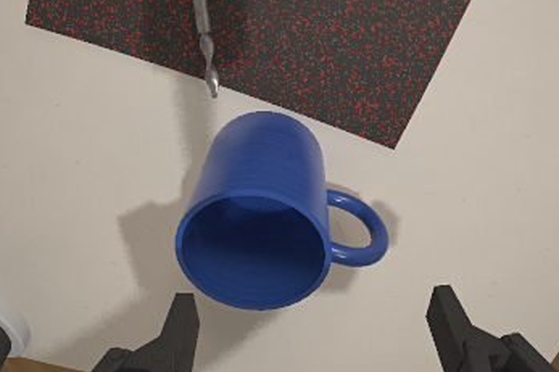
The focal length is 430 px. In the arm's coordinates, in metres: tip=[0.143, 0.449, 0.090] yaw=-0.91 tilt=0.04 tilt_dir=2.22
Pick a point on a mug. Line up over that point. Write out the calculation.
Mug: pixel (265, 232)
Going straight down, the gripper lands at: (310, 155)
Gap right in the image ≈ -0.027 m
Gap up in the image ≈ -0.041 m
Image right, in the arm's axes = (cos(yaw), sin(yaw)) = (cos(-0.91), sin(-0.91)) = (0.614, -0.790)
Image up, in the arm's axes = (-sin(yaw), cos(yaw)) = (0.790, 0.614)
Move = gap right × image right + gap up × image up = -0.027 × (0.614, -0.790) + (-0.041) × (0.790, 0.614) = (-0.049, -0.004) m
Goal = tip + move = (0.143, 0.449) + (-0.049, -0.004) = (0.094, 0.445) m
Length of the move = √((-0.049)² + (-0.004)²) = 0.049 m
Lined up before moving (within 0.02 m)? 0.049 ≥ 0.02, so no
